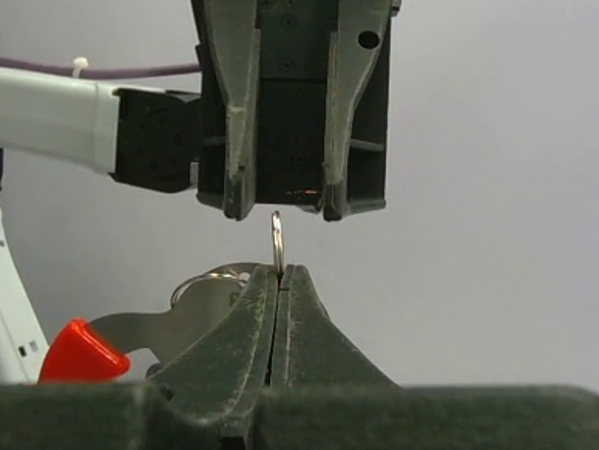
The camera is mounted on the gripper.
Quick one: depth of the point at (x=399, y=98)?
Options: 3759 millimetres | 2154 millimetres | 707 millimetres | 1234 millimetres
707 millimetres
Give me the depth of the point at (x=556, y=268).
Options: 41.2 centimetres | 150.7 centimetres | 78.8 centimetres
78.8 centimetres
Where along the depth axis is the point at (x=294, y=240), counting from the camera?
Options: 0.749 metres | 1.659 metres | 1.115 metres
0.749 metres
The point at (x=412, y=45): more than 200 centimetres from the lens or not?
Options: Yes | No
No
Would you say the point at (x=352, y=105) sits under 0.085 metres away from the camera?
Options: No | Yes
No
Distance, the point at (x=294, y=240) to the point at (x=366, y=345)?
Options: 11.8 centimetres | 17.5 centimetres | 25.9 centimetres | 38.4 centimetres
17.5 centimetres
